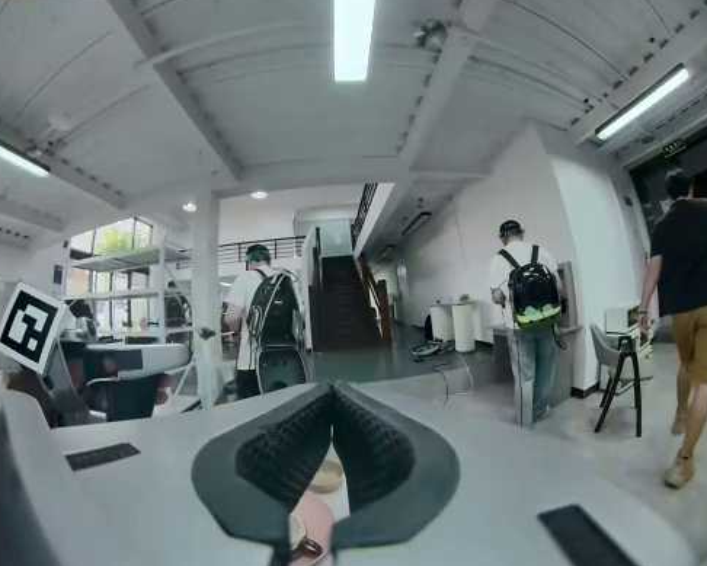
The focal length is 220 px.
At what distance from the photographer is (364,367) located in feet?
10.499

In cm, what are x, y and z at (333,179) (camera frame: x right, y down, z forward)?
(-23.6, -132.3, 264.4)

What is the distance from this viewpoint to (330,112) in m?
1.848

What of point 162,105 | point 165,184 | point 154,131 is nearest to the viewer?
point 162,105

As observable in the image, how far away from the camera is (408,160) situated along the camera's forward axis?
254.1cm

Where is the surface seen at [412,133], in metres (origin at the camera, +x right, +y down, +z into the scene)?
(0.696, -1.679, 2.172)

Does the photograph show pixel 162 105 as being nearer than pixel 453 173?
Yes

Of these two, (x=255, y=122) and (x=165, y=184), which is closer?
(x=255, y=122)

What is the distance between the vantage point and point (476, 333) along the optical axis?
362.8 centimetres

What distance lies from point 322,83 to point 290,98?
0.327 meters

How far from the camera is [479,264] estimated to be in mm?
3408

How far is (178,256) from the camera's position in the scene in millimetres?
2221

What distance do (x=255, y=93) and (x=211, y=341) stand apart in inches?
96.76

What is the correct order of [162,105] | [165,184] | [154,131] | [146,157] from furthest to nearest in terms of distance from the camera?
[165,184]
[146,157]
[154,131]
[162,105]

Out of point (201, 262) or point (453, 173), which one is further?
point (453, 173)

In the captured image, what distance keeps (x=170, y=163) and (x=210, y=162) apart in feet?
1.723

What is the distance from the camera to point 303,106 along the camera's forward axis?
171.5cm

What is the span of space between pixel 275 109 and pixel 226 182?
121.5cm

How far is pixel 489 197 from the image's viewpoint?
2.932 metres

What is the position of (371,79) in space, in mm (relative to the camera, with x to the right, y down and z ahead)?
(197, -1757, 1491)

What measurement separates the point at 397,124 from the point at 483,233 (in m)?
2.137

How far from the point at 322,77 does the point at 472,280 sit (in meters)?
3.626

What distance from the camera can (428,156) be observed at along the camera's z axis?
8.846 ft
